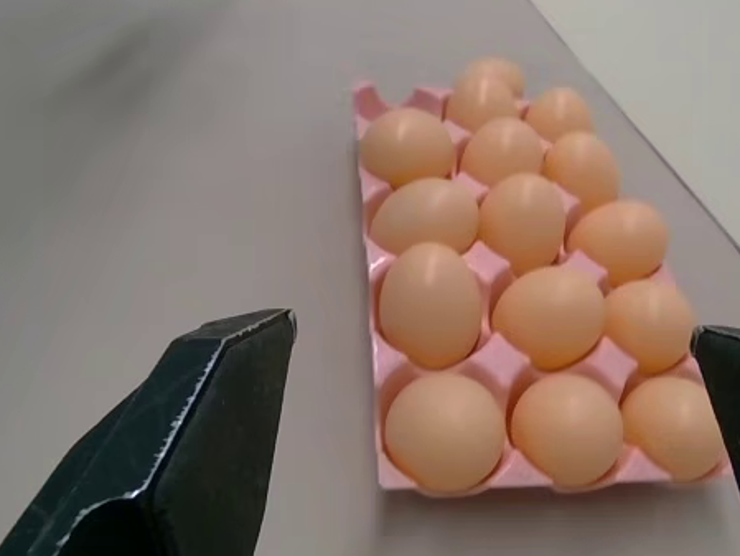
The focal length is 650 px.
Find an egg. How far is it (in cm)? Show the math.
Pixel: (429, 302)
Endpoints: (378, 306), (482, 306)
Apparent size = 482 - 378 = 104 px
Actual size ≈ 3.9 cm
Distance = focal length * actual size / apparent size = 650 * 3.9 / 104 = 24.4 cm
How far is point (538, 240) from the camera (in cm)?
27.7
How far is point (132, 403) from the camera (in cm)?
6.5
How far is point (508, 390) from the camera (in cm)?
23.2
